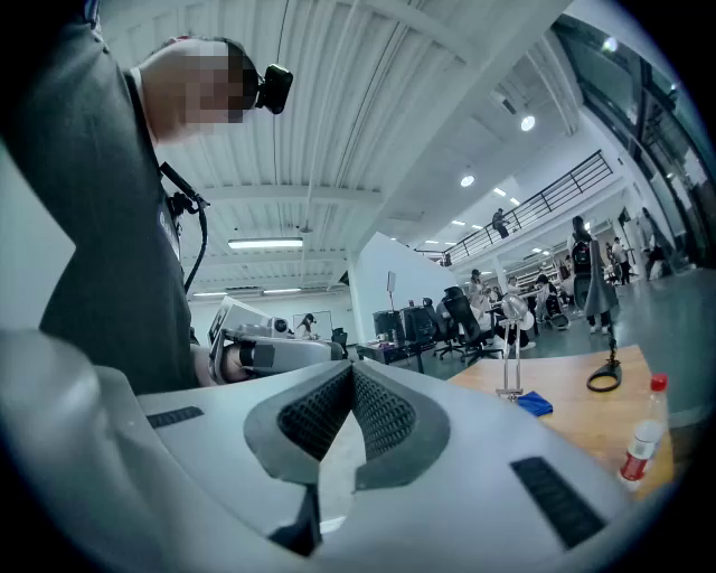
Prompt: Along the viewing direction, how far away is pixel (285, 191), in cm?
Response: 177.1 centimetres

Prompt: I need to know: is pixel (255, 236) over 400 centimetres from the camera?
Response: no

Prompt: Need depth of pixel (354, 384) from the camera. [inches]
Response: 3.8 inches

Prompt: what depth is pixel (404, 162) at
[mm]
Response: 1584 millimetres

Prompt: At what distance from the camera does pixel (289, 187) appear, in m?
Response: 1.786 metres

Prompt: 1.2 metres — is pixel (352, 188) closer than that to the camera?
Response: no

